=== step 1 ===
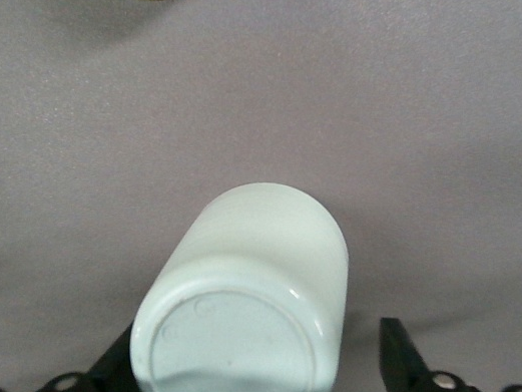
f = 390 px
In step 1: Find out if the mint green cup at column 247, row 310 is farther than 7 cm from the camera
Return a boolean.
True

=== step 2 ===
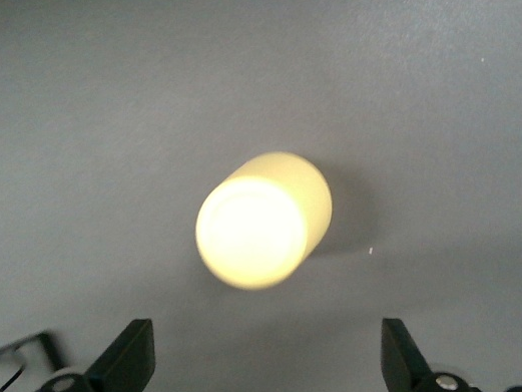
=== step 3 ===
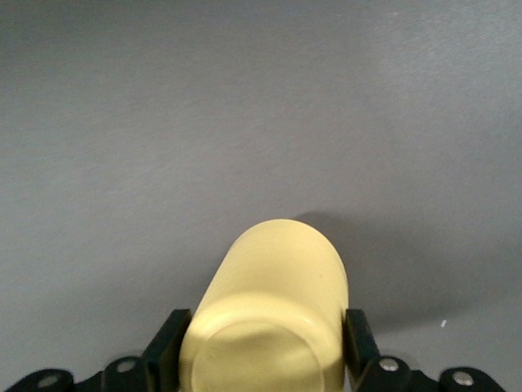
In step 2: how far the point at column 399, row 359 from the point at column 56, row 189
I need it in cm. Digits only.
27.1

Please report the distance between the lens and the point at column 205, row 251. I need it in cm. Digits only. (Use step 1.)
11.3

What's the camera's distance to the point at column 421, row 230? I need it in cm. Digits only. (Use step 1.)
17.3

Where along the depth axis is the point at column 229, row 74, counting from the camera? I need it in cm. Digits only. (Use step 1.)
17.0

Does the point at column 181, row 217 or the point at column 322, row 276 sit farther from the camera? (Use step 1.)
point at column 181, row 217

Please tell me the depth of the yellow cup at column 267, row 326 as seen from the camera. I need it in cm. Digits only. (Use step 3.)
12.1

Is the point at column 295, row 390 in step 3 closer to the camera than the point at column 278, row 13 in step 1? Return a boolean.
True

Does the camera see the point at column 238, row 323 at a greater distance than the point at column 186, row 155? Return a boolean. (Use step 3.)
False

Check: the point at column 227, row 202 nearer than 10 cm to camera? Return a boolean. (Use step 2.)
False

